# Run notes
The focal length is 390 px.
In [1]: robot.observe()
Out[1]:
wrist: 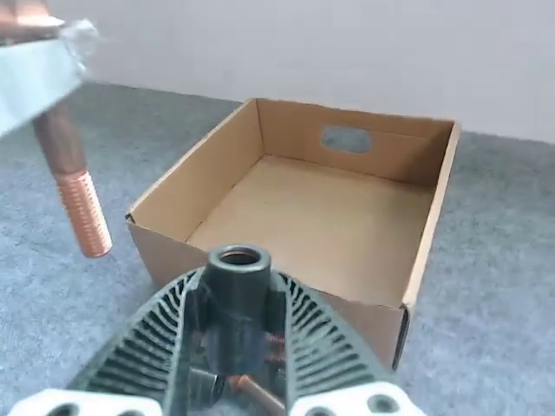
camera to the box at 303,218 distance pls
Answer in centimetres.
33.9 centimeters.
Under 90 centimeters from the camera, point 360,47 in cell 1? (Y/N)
Y
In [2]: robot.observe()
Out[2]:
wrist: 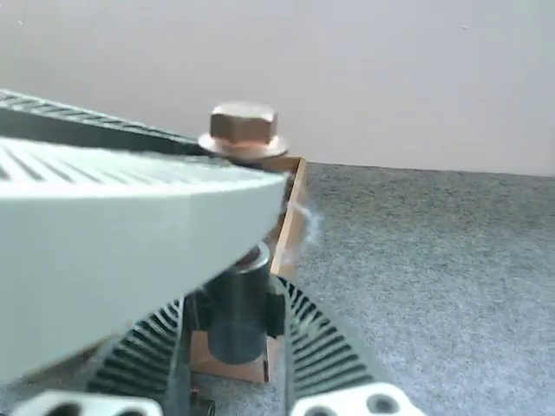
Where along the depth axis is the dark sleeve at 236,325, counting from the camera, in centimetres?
11.0 centimeters or so.
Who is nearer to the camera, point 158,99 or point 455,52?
Pretty sure it's point 455,52.
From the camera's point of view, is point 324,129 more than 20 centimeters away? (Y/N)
Y
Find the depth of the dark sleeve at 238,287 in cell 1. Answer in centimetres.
Somewhere near 10.4 centimeters.
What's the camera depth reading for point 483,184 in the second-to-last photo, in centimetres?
I'd estimate 34.2 centimeters.
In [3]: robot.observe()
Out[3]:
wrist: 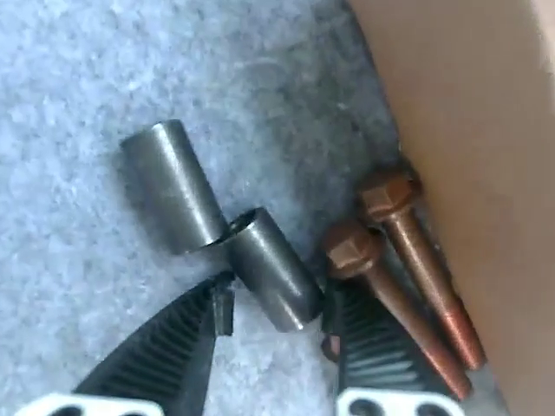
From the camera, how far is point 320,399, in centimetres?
Its depth is about 13.0 centimeters.
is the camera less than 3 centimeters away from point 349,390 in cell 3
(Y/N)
N
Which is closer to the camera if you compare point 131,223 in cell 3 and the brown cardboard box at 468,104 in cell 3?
The nearer one is the brown cardboard box at 468,104 in cell 3.
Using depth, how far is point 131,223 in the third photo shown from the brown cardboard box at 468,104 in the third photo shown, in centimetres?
Approximately 9.2 centimeters.
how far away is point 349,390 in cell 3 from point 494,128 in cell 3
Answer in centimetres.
~5.7 centimeters
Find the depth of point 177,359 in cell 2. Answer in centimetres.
Roughly 8.9 centimeters from the viewpoint.
